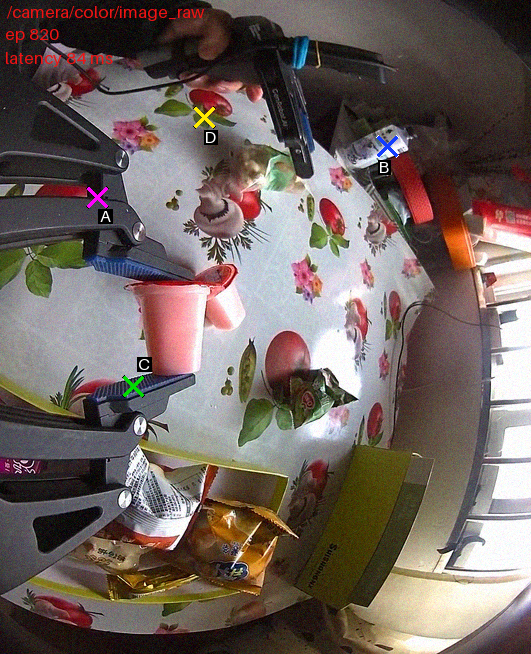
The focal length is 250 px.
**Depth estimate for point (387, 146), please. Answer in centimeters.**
36.8 cm.

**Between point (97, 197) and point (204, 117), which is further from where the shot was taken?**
Point (204, 117).

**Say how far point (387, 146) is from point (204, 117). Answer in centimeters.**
38.9 cm.

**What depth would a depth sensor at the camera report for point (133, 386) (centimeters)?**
8.4 cm.

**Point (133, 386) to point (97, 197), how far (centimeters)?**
6.8 cm.

